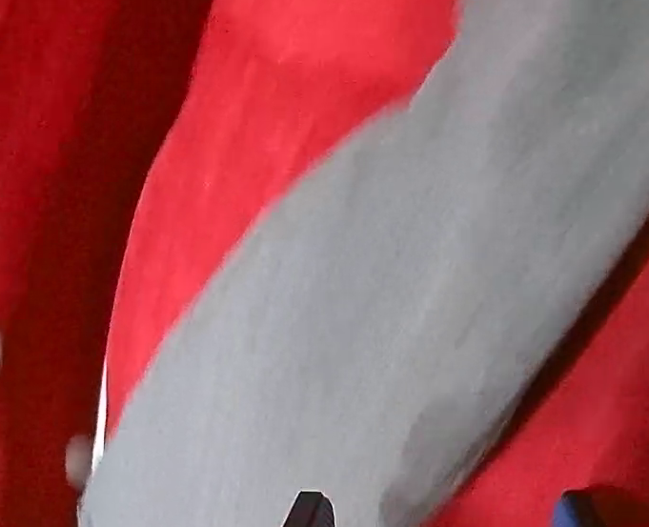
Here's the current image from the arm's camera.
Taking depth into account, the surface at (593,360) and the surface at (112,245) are 30.0 cm apart.
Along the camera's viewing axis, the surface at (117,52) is 31.4 cm out.
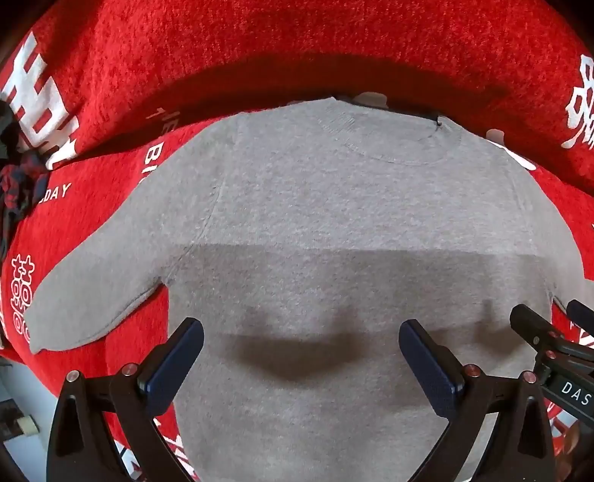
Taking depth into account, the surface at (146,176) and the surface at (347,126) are 24.4 cm apart.
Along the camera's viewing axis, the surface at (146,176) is 24.4 cm out.
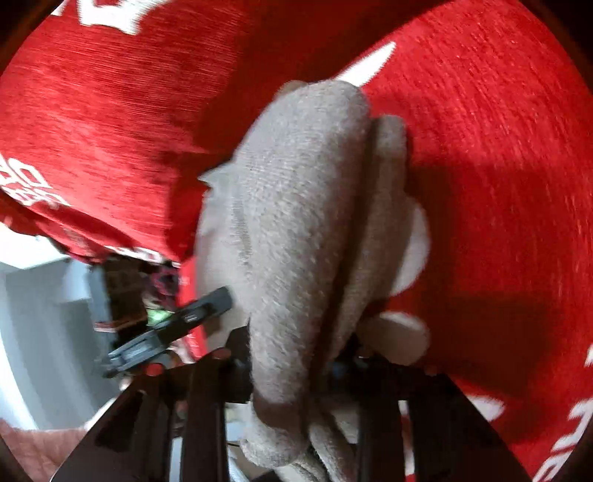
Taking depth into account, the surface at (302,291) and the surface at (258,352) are 2.6 cm apart.
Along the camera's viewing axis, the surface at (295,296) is 6.8 cm out.
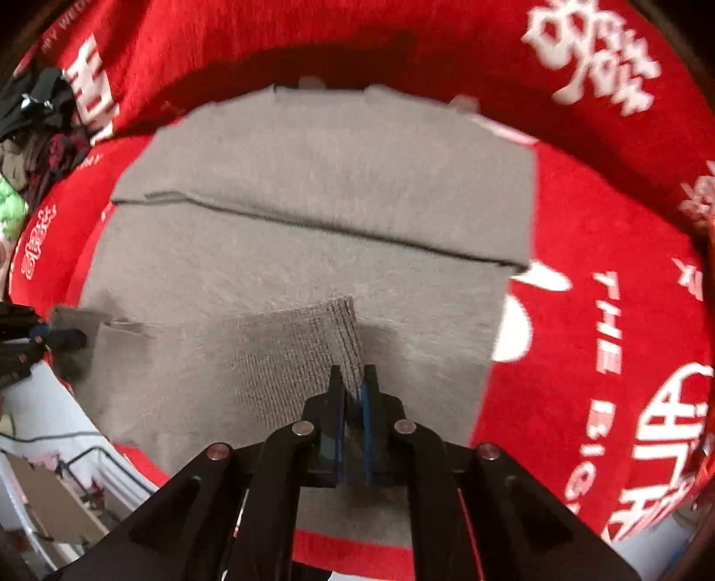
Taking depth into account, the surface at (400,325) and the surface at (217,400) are 12.4 cm apart.
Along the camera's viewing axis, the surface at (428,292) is 16.4 cm out.
